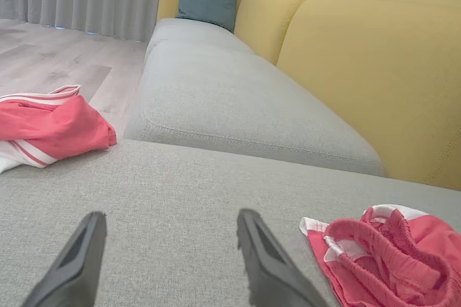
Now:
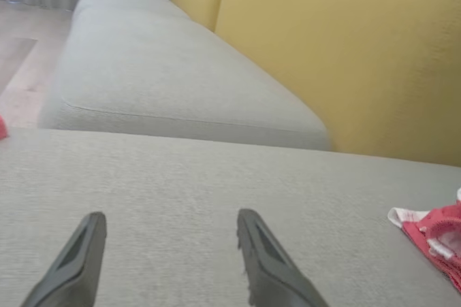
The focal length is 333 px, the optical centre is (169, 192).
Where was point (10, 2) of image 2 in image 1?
[88, 33]
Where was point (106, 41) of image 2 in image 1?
[181, 73]
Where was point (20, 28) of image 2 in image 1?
[97, 56]
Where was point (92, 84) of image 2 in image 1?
[172, 108]
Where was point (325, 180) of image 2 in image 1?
[370, 195]
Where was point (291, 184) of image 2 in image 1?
[340, 195]
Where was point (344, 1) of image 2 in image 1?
[402, 43]
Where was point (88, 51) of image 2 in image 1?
[167, 80]
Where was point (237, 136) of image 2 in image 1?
[294, 159]
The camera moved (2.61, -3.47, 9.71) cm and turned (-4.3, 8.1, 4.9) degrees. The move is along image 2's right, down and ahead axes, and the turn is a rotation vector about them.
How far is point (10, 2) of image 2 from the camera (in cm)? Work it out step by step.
In image 1: (88, 33)
Lens distortion: too large to triangulate
Depth by eye ≈ 305.4 cm
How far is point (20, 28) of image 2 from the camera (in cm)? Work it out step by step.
In image 1: (97, 56)
Lens distortion: small
With the camera's turn undone = (97, 56) rotated by (4.3, -8.1, -4.9) degrees = (29, 28)
Shift in x = 29 - 20 = 9 px, too small to triangulate
Depth by eye ≈ 228.9 cm
